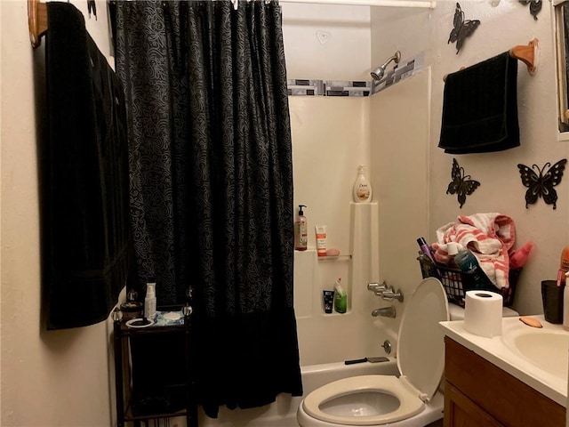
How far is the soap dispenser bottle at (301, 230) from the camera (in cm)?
241.8
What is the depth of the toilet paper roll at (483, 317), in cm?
104.5
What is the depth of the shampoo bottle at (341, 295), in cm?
247.9
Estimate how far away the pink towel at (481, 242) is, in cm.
140.0
